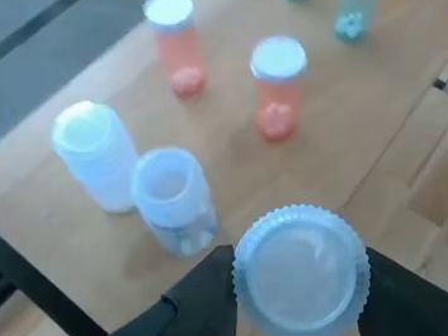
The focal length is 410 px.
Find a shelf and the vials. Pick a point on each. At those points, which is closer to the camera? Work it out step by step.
Shelf: pixel (390, 80), depth ≈ 27.3 cm
Vials: pixel (175, 199), depth ≈ 17.2 cm
Comparison: 17.2 < 27.3
Closer to the camera: vials
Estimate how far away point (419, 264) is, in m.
0.37
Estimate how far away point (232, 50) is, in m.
0.28
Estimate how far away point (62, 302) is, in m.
0.18
